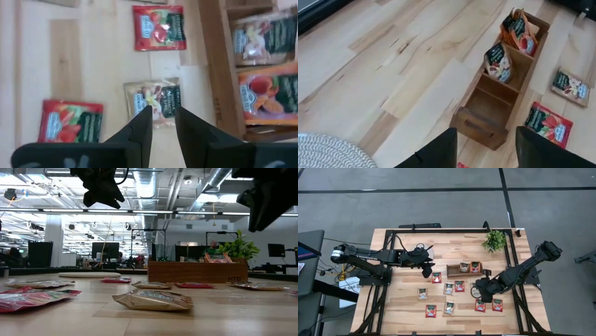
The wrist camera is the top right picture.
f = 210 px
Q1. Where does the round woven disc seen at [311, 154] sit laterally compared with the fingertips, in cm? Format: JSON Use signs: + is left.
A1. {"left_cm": 20.5}

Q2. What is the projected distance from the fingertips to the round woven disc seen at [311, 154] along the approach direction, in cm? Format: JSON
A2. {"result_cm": 12.4}

